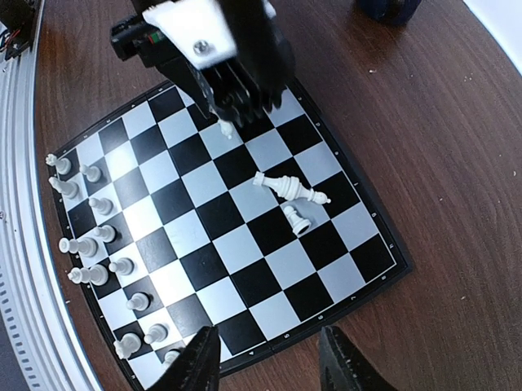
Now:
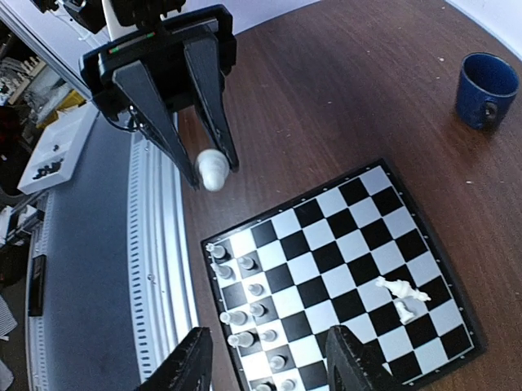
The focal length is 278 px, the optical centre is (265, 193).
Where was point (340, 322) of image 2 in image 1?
[211, 240]
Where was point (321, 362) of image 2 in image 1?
[194, 295]
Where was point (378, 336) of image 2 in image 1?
[264, 255]
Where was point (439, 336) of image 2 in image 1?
[349, 252]
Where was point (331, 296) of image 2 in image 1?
[196, 205]
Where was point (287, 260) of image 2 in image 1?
[139, 164]
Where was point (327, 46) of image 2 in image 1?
out of view
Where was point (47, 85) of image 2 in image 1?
out of view
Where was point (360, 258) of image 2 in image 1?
[230, 152]
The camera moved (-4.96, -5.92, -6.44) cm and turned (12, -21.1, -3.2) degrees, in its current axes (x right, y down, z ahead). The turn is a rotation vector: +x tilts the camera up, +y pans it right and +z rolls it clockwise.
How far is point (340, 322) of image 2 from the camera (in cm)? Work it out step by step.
Match in image 1: (211, 240)
Lens distortion: too large to triangulate
Depth ≈ 27.8 cm
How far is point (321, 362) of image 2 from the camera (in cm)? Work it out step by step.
Match in image 1: (194, 295)
Lens distortion: too large to triangulate
Depth ≈ 26.5 cm
